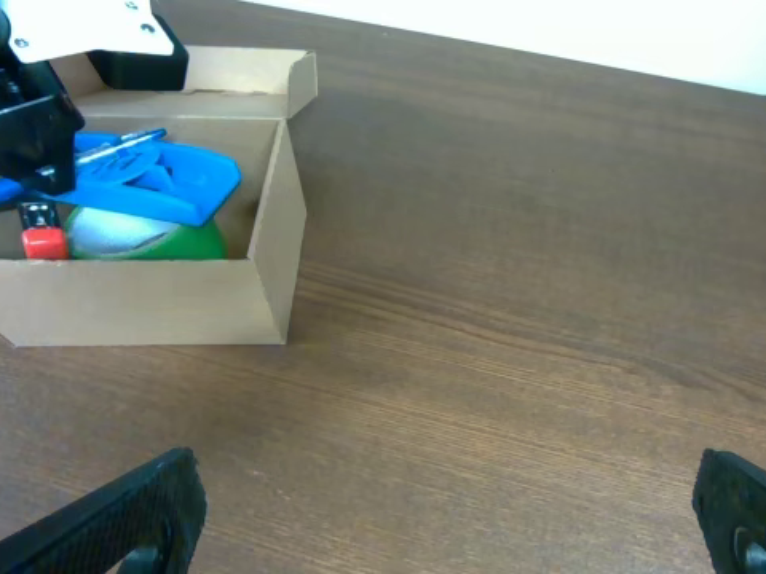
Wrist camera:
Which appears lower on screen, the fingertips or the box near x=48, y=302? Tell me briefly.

The fingertips are lower in the picture.

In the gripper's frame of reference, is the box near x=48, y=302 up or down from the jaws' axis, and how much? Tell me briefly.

You'd move 7.2 cm down.

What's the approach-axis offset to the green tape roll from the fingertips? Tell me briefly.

Still 24.9 cm.

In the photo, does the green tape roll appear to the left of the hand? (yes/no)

Yes.

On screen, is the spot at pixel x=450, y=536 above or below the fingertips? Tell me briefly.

In the picture, the spot at pixel x=450, y=536 is below the fingertips.

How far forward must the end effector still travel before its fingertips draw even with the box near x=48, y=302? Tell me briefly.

About 21.5 cm, forward only.

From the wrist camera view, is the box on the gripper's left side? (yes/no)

Yes.

